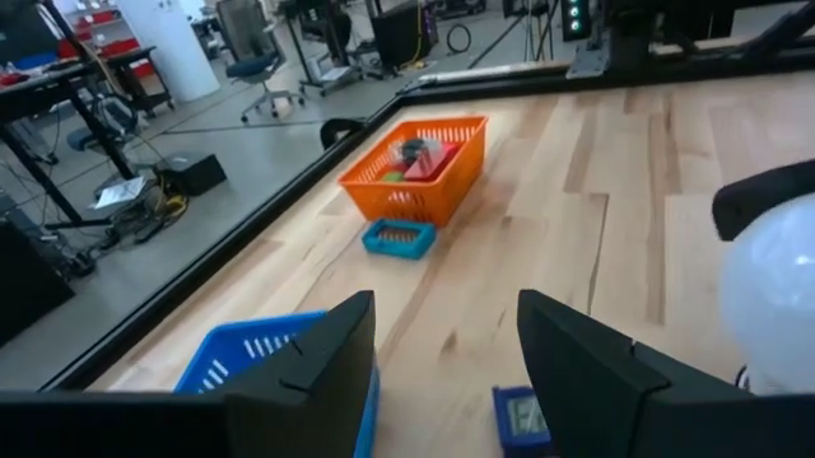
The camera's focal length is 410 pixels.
In the end effector's own frame, reaching the blue basket near (238, 342) takes a move of one hundred twenty-two millimetres left, one hundred three millimetres down and one hundred twenty-nine millimetres forward.
